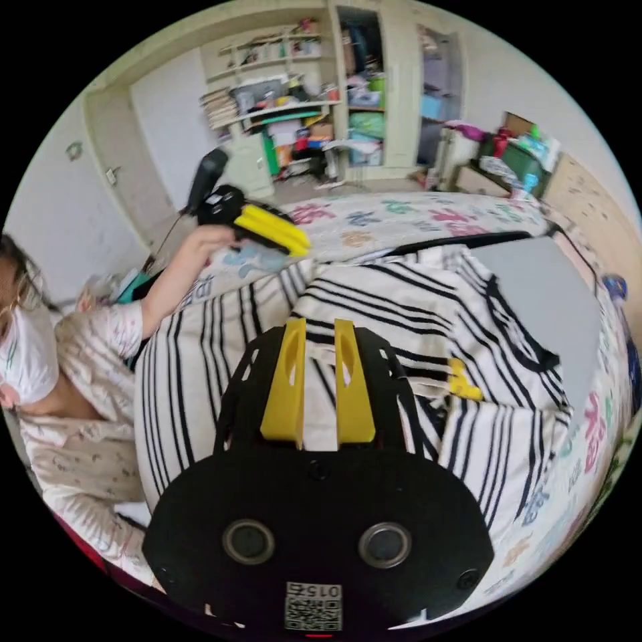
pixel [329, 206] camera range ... 58.2 cm
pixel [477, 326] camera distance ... 26.7 cm
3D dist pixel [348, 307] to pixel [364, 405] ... 24.2 cm
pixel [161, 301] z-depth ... 35.2 cm
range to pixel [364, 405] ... 6.8 cm
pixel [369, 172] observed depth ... 208.2 cm
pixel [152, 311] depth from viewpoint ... 35.4 cm
